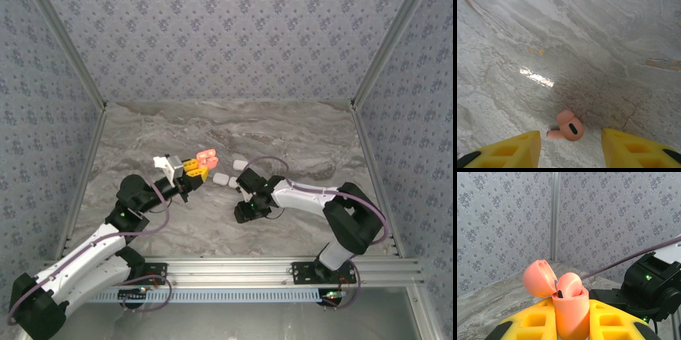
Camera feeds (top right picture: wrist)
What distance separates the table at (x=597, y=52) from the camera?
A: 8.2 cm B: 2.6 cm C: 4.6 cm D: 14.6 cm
A

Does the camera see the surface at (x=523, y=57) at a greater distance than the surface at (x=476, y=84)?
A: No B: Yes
A

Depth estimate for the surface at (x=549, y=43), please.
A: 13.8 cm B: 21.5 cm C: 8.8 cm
C

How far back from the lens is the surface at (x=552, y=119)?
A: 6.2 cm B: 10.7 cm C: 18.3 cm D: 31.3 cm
B

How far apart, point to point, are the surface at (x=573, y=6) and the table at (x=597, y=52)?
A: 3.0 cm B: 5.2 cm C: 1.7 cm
A

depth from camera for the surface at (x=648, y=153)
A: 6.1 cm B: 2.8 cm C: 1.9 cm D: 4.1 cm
A

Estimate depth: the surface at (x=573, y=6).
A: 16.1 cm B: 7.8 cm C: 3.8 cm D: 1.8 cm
B

